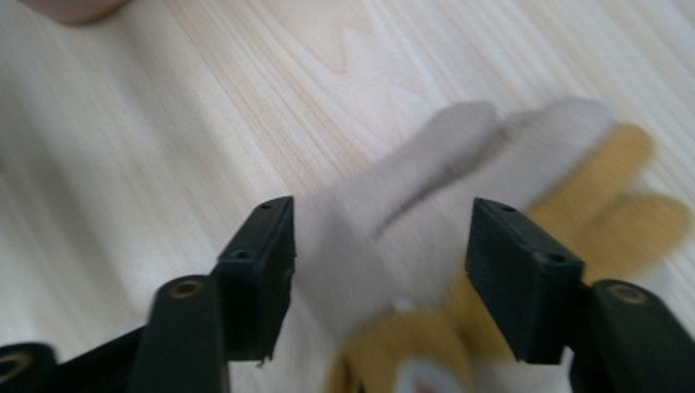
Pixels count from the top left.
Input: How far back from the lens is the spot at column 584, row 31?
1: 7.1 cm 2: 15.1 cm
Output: 2: 15.1 cm
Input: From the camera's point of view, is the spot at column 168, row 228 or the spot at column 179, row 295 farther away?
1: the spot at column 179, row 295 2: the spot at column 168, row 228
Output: 2: the spot at column 168, row 228
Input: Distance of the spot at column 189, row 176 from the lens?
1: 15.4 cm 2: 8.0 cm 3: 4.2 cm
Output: 1: 15.4 cm
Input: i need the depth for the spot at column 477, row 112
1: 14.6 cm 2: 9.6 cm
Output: 1: 14.6 cm
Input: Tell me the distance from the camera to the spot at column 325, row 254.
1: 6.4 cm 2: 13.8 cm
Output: 2: 13.8 cm
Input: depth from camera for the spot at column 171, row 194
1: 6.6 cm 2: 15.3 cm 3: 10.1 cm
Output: 2: 15.3 cm
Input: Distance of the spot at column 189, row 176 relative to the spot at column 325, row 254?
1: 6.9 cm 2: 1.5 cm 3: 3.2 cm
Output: 1: 6.9 cm
